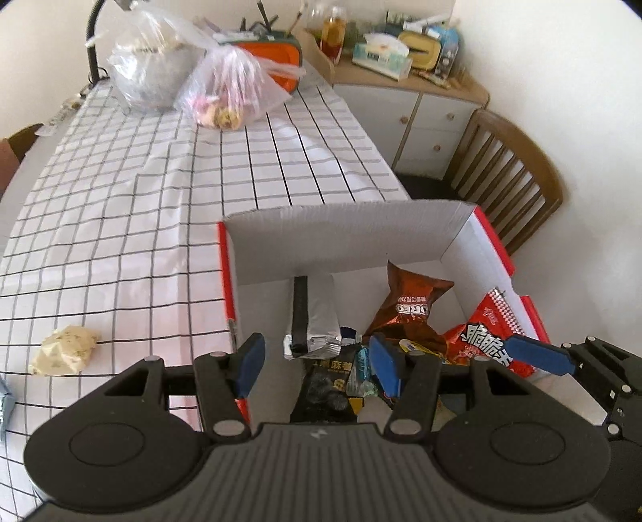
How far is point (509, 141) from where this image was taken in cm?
75.7

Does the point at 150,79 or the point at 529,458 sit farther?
the point at 150,79

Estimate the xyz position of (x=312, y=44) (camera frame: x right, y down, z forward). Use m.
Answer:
(-0.016, -0.639, 0.683)

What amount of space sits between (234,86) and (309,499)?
554mm

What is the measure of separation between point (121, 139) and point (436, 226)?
1.912 ft

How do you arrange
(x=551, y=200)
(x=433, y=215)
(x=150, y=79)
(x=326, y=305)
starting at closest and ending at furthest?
(x=326, y=305) < (x=433, y=215) < (x=150, y=79) < (x=551, y=200)

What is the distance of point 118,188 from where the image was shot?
38.4 centimetres

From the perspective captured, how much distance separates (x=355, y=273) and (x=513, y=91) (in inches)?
35.72

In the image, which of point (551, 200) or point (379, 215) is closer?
point (379, 215)

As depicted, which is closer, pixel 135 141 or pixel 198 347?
pixel 198 347

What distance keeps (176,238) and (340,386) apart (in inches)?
10.39

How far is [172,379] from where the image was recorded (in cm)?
8.5

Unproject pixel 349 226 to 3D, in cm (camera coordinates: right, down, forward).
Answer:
(3.0, -4.1, 29.3)

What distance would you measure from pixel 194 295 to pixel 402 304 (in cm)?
22.3

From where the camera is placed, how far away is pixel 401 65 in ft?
2.294

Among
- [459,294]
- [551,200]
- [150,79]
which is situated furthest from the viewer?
[551,200]

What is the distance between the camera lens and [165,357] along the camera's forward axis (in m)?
0.271

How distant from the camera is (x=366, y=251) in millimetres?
334

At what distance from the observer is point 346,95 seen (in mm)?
703

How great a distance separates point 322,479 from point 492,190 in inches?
42.05

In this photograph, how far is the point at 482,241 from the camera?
30.3 cm

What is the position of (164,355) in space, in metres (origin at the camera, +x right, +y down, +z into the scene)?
(-0.158, 0.089, 0.272)

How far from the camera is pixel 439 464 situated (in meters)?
0.047
